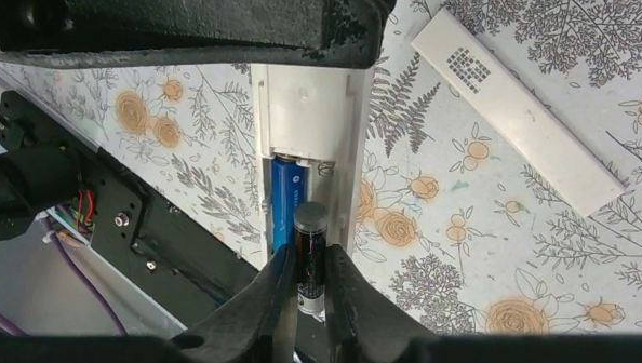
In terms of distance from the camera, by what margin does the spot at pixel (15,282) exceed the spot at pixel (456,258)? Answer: 10.6 inches
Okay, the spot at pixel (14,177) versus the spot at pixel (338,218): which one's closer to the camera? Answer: the spot at pixel (338,218)
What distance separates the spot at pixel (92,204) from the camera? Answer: 18.3 inches
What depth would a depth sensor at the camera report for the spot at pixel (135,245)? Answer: 18.4 inches
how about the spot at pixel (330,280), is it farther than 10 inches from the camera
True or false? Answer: false
